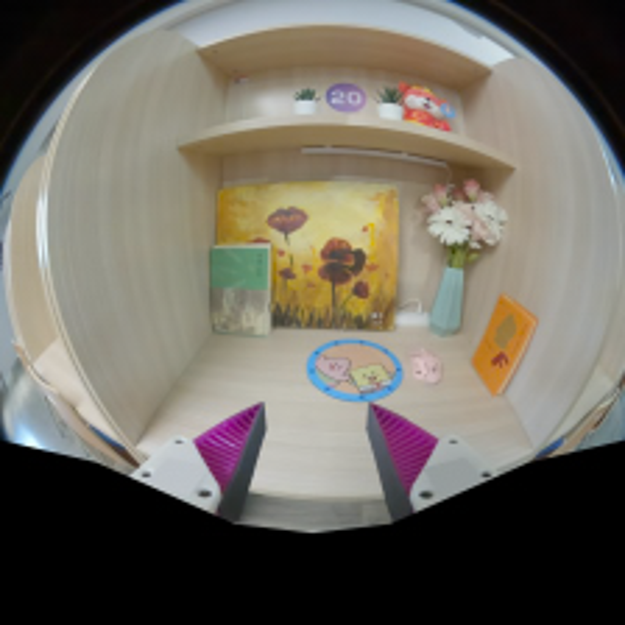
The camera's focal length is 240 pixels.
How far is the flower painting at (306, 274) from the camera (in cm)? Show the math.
True span ≈ 38.6 cm
Edge pixels: (306, 182), (306, 325)
Span in the image = 325 - 182 = 143 px
Depth = focal length × true span / span in the image = 240 × 38.6 / 143 = 64.8 cm
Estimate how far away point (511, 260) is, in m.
0.40
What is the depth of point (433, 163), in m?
0.51
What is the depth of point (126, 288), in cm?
31.7
